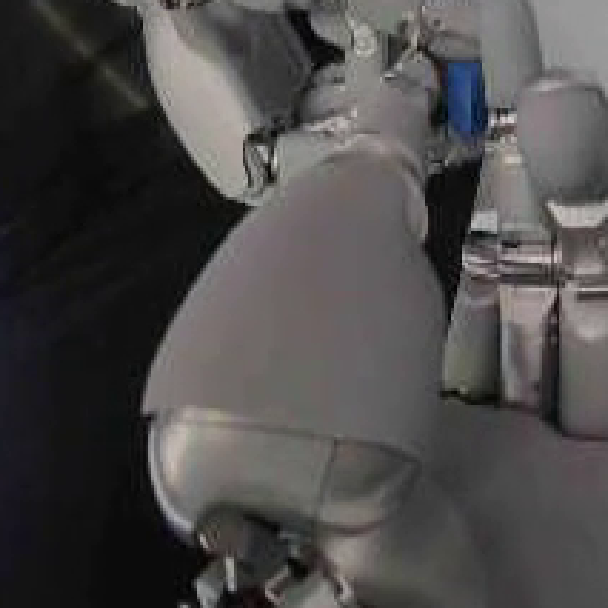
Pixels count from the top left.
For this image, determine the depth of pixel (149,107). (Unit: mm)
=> Close to 1208 mm.
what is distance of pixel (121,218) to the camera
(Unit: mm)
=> 1236 mm from the camera.
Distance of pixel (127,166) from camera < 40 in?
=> no
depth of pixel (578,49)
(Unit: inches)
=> The camera is 6.8 in from pixel (578,49).
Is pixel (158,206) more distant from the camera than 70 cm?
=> yes
